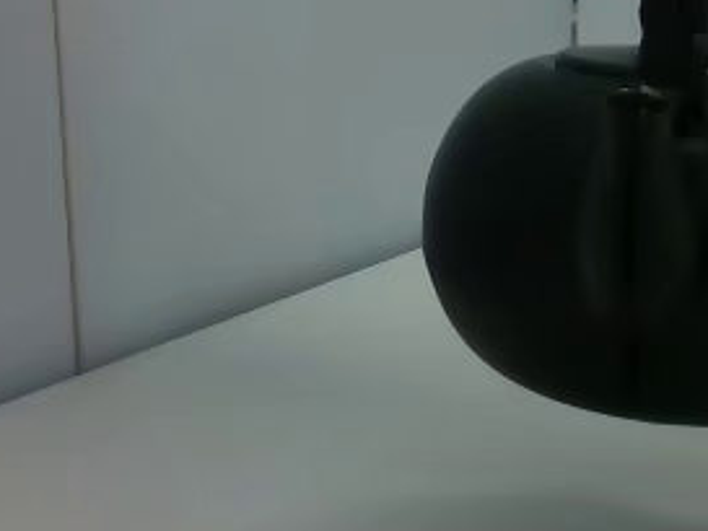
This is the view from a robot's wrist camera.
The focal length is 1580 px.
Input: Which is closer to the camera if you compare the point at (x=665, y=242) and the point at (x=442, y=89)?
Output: The point at (x=665, y=242)
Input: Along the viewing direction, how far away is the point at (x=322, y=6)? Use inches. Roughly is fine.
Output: About 29 inches
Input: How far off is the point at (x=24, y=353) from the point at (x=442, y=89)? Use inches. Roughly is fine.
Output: About 12 inches
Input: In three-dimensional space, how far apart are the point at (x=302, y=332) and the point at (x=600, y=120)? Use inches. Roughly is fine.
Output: About 14 inches
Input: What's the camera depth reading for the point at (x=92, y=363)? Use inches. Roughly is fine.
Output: About 25 inches
